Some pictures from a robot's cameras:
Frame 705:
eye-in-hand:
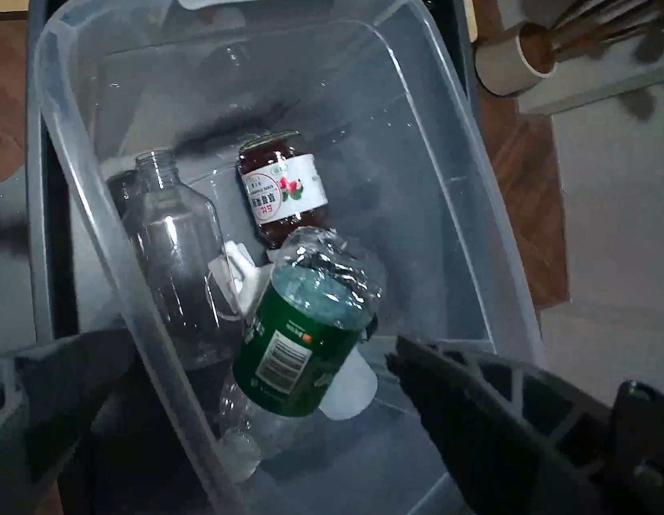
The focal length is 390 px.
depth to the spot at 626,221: 4.6 ft
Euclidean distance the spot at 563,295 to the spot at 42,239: 6.0 ft
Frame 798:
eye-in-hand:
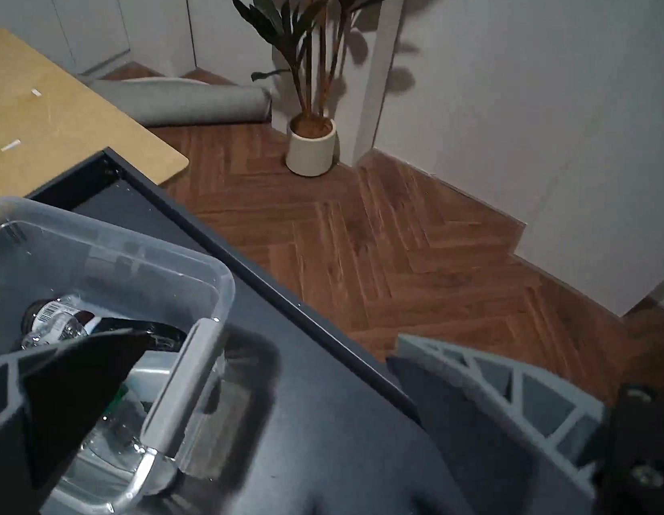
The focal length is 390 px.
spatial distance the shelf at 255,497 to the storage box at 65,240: 1.1 ft
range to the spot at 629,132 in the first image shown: 4.4 ft
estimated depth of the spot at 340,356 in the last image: 1.5 ft
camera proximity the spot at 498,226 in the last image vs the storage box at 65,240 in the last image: The storage box at 65,240 in the last image
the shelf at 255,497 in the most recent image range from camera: 1.2 ft
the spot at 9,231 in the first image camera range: 2.6 ft
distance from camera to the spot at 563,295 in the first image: 5.4 ft
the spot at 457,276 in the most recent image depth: 4.9 ft
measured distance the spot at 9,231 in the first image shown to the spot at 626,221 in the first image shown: 6.4 ft
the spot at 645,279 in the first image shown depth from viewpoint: 4.5 ft
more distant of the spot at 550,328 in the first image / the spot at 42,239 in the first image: The spot at 550,328 in the first image
